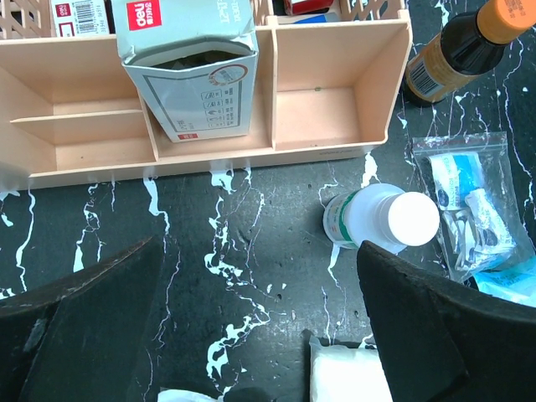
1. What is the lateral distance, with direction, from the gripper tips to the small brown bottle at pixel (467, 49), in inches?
right: 5.4 inches
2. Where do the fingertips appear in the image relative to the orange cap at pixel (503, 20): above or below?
below
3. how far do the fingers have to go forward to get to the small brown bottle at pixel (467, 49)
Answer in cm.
13.5 centimetres
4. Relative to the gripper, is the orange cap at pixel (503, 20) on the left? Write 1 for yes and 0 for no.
0
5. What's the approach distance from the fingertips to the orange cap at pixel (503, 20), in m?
0.123 metres
